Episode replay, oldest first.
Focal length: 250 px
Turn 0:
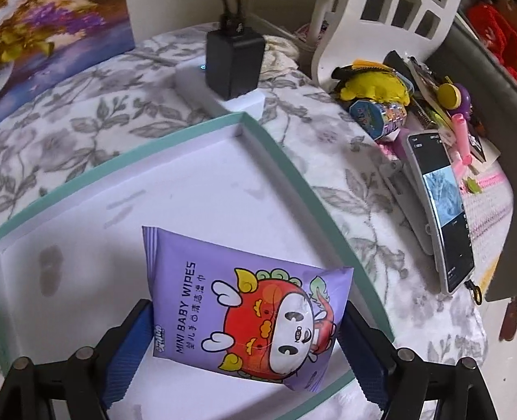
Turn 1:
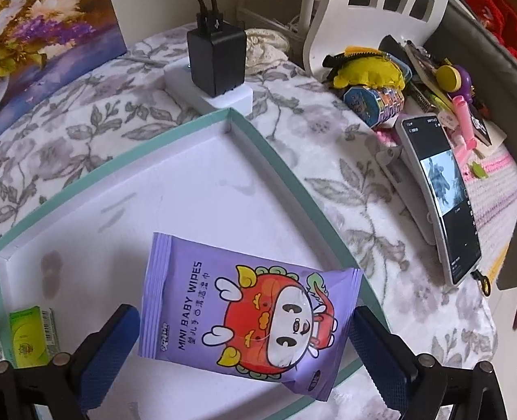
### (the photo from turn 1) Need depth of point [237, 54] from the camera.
194 mm.

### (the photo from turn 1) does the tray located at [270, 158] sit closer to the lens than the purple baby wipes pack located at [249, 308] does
No.

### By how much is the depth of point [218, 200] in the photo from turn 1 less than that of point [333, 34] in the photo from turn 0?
50 mm.

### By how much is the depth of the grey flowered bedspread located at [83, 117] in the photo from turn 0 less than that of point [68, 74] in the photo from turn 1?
42 mm.

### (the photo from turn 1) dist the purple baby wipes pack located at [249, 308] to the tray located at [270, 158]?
139 mm.

